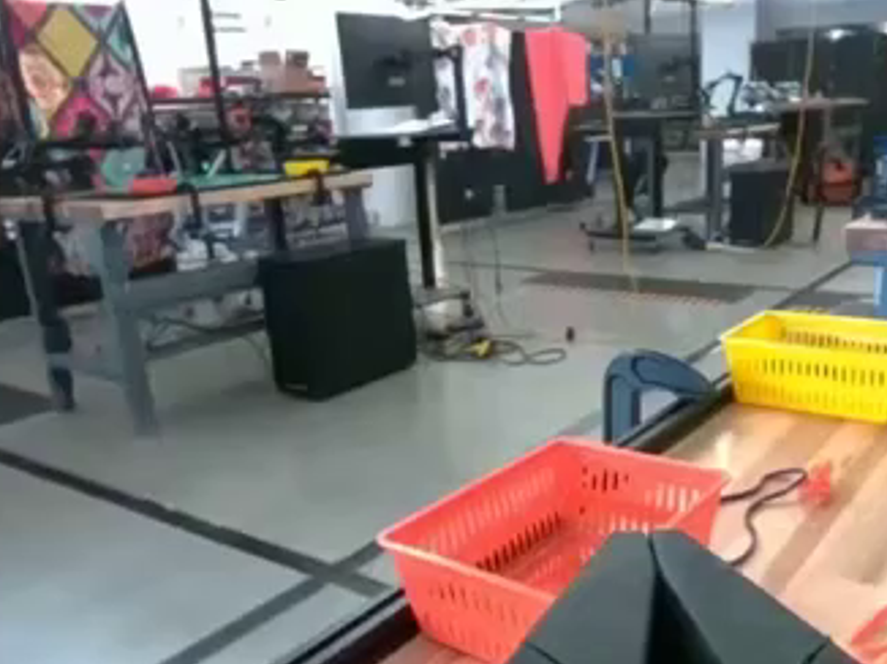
remaining stroke from the gripper tips to the orange basket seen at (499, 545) = 33 cm
